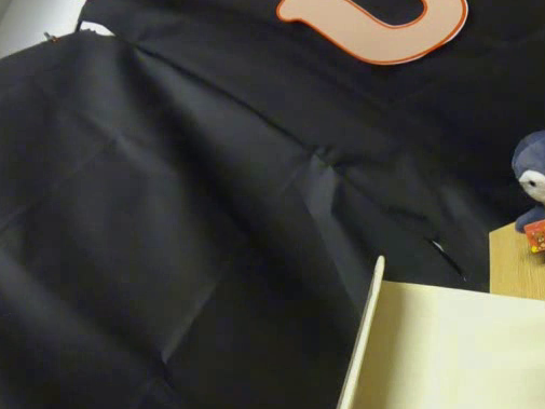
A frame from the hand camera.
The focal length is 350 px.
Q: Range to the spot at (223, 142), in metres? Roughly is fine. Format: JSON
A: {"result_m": 0.76}
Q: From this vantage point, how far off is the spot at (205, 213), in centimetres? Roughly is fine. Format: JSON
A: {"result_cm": 65}
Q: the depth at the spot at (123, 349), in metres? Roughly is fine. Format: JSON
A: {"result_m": 0.45}
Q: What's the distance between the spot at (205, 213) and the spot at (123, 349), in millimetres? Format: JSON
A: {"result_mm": 312}
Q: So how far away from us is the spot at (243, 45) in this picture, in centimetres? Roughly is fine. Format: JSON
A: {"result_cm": 74}
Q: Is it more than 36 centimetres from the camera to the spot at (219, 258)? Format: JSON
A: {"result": true}
